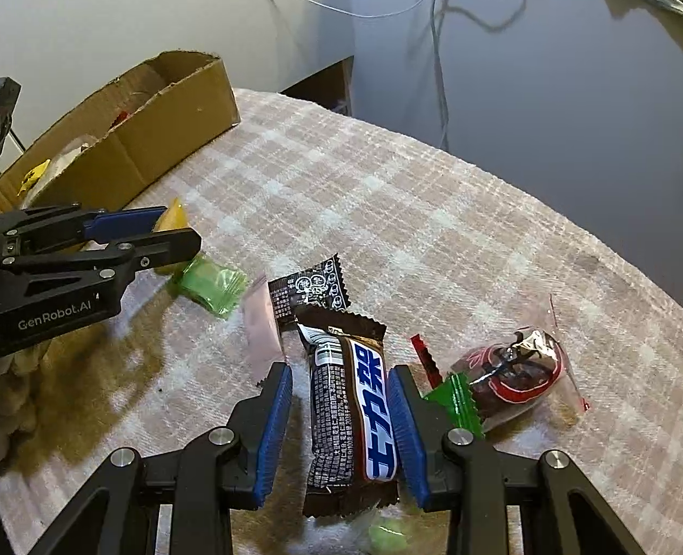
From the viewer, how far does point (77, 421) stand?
0.13 meters

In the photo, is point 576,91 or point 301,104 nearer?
point 301,104

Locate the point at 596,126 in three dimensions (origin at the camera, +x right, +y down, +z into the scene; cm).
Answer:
(40.1, -24.2, 36.9)

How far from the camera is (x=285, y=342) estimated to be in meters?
0.15

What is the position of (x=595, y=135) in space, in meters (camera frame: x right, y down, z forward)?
(0.405, -0.231, 0.381)

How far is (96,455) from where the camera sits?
0.385ft

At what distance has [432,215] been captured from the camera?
0.580 feet

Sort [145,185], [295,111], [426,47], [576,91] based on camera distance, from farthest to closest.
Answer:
[426,47]
[576,91]
[295,111]
[145,185]

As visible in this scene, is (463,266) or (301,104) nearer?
(463,266)

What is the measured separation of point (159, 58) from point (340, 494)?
16.14 inches

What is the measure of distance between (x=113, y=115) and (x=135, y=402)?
31.7 centimetres

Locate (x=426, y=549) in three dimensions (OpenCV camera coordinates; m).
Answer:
(0.034, 0.104, 0.094)

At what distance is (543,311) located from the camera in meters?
0.14

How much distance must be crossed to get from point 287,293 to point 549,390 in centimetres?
11.6

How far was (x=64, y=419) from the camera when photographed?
127 mm

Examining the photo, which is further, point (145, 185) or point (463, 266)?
point (145, 185)

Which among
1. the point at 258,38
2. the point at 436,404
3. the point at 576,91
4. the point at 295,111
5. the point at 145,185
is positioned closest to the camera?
the point at 436,404

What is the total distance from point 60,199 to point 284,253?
0.538ft

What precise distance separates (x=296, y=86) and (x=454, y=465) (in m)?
0.72

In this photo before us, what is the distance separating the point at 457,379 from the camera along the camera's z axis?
10.1 cm

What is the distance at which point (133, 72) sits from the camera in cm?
26.3

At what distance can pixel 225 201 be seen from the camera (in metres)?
0.20

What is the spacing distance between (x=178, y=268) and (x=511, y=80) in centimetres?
55.5
